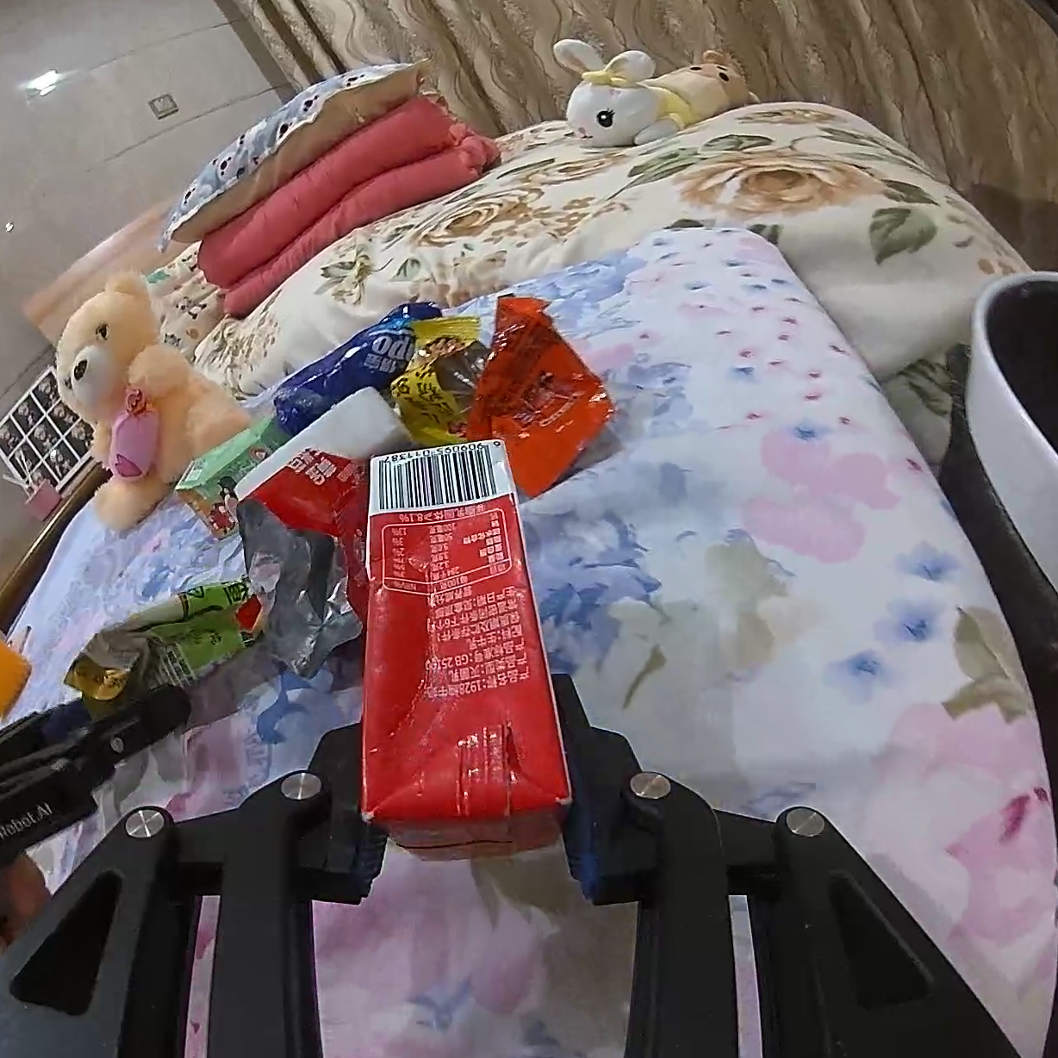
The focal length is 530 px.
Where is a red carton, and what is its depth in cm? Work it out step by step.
Pixel: (449, 639)
Edge pixels: (364, 666), (541, 640)
Apparent span = sqrt((541 - 364)**2 + (666 - 640)**2) = 179 px
Physical span ~ 3.1 cm
Distance from the camera = focal length * physical span / apparent span = 530 * 3.1 / 179 = 9.2 cm
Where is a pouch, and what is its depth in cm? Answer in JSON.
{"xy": [100, 678], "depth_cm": 18.6}
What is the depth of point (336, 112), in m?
0.642
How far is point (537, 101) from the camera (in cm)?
108.1
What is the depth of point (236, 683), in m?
0.210
